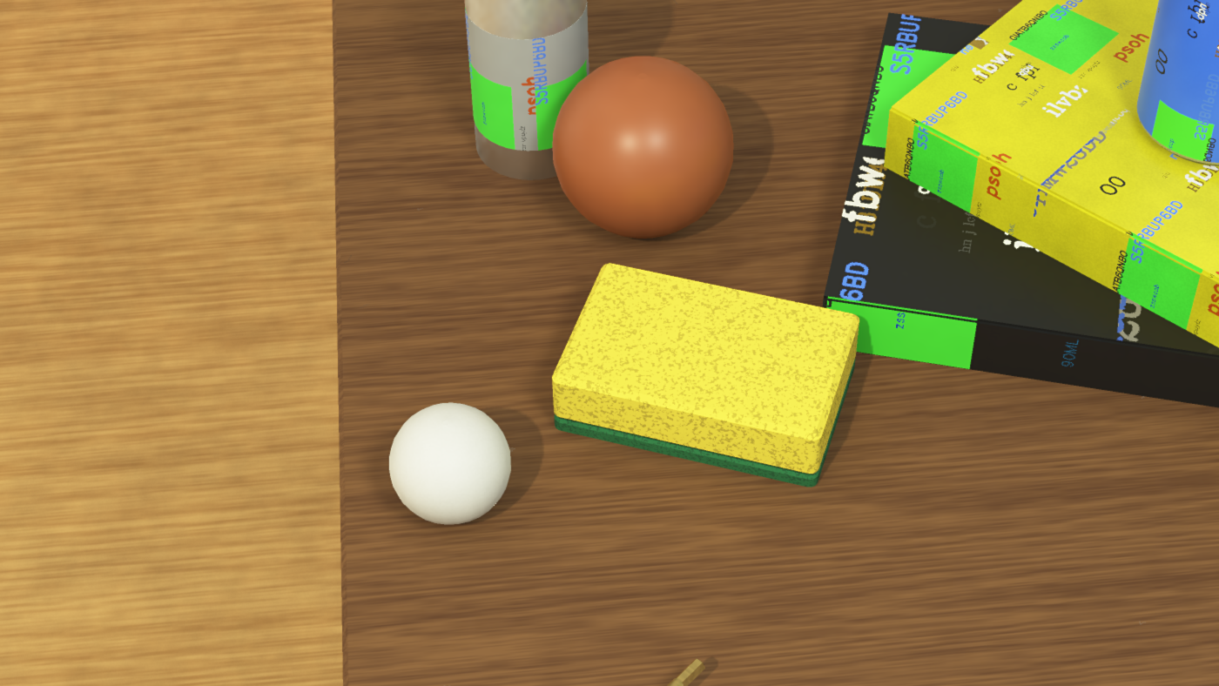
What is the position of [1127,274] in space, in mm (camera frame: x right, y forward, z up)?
(178, 730, 23)

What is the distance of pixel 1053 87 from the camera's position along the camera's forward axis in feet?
2.535

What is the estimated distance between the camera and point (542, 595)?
2.238ft

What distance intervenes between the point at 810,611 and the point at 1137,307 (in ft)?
0.538

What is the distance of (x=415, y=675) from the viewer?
662 mm

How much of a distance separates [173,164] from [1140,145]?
57.25 inches

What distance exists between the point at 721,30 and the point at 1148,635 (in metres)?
0.333

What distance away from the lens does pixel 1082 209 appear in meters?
0.729

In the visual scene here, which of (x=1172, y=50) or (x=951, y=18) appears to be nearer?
(x=1172, y=50)

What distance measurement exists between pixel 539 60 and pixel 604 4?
126 mm

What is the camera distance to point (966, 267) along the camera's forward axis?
2.456ft

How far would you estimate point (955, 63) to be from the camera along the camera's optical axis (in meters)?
0.783

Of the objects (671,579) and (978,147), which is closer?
(671,579)

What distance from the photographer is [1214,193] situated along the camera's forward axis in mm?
732

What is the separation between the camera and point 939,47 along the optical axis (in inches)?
32.85

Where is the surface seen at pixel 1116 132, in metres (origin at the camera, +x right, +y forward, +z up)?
(0.180, 0.755, 0.075)

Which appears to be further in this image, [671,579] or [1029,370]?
[1029,370]
